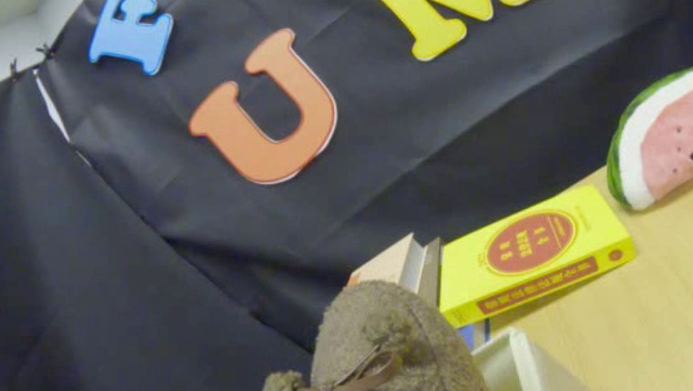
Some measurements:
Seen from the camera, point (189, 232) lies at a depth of 40 inches.
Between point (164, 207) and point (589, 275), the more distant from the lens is point (164, 207).
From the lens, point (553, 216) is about 21 inches away.
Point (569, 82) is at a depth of 27 inches.
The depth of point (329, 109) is 33 inches.
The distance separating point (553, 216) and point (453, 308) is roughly 9 inches.
